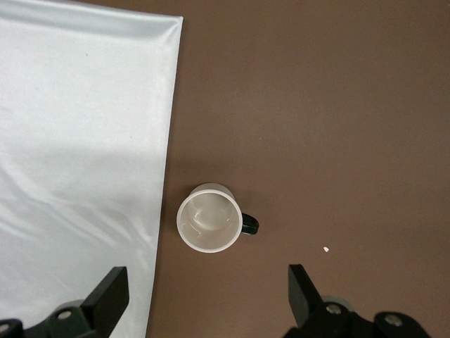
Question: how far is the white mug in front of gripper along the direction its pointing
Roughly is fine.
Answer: 311 millimetres.

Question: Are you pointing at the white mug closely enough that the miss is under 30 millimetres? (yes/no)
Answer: No.

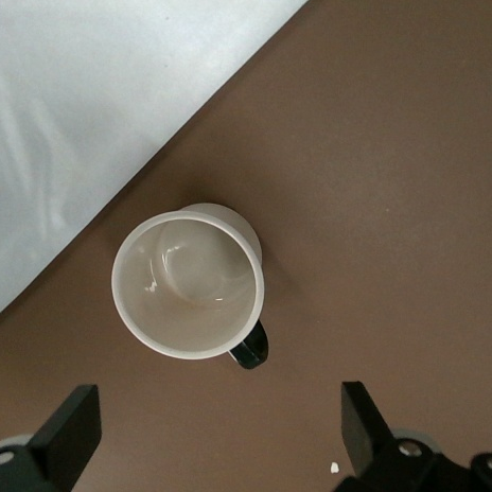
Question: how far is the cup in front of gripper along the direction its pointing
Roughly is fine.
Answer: 178 millimetres.

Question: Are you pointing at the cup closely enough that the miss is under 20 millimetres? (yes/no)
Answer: No.

